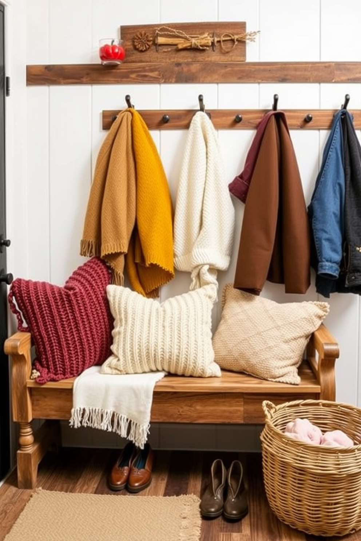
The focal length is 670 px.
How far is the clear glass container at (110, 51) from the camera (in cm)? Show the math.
Opposite edges: (98, 51), (125, 51)
Actual size across the view ≈ 10.5 cm
Size in pixels = 125 − 98 = 27 px
Distance from the camera = focal length × actual size ÷ size in pixels = 670 × 10.5 ÷ 27 = 260.6 cm
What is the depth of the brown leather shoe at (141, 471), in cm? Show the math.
Opposite edges: (147, 443), (137, 492)
Actual size across the view ≈ 18.7 cm
Size in pixels = √((147 − 137)² + (492 − 443)²) = 50 px
Distance from the camera = focal length × actual size ÷ size in pixels = 670 × 18.7 ÷ 50 = 250.6 cm
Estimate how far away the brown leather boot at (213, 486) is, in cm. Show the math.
Opposite edges: (216, 459), (210, 519)
Actual size across the view ≈ 21.1 cm
Size in pixels = √((216 − 210)² + (519 − 459)²) = 60 px
Distance from the camera = focal length × actual size ÷ size in pixels = 670 × 21.1 ÷ 60 = 235.6 cm
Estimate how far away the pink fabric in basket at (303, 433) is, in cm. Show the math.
Opposite edges: (286, 425), (322, 436)
Actual size across the view ≈ 12.3 cm
Size in pixels = √((322 − 286)² + (436 − 425)²) = 38 px
Distance from the camera = focal length × actual size ÷ size in pixels = 670 × 12.3 ÷ 38 = 216.9 cm
